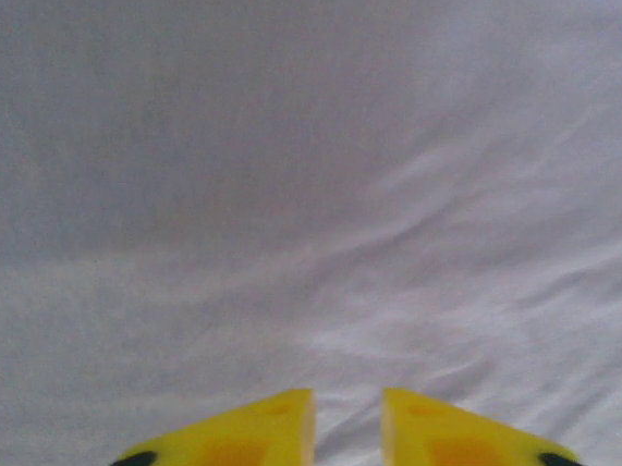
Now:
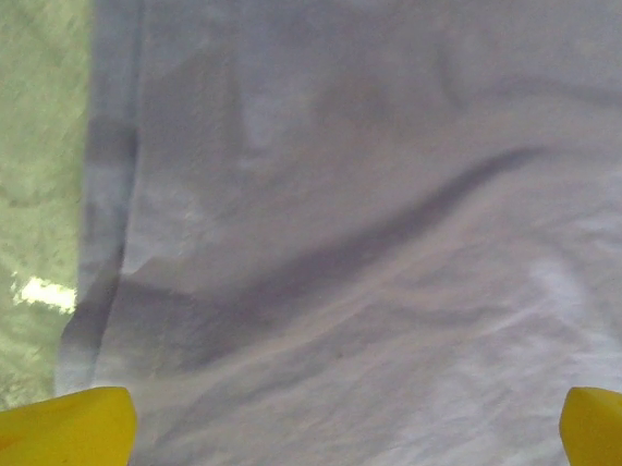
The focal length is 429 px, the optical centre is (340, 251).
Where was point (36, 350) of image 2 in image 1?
out of view
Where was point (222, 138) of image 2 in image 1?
out of view
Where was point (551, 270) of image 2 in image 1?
hidden
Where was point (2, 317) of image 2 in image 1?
out of view
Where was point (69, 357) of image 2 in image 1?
out of view
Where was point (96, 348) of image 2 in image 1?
out of view
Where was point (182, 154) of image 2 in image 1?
out of view
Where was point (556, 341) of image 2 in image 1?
[351, 460]
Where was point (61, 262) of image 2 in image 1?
out of view
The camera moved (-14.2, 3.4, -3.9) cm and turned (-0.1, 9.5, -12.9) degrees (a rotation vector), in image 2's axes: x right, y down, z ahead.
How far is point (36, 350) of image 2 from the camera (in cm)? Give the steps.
Same point in image 1: out of view, so can't triangulate
Estimated depth: about 13.0 cm
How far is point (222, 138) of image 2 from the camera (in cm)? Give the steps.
Same point in image 1: out of view, so can't triangulate
Estimated depth: about 12.7 cm
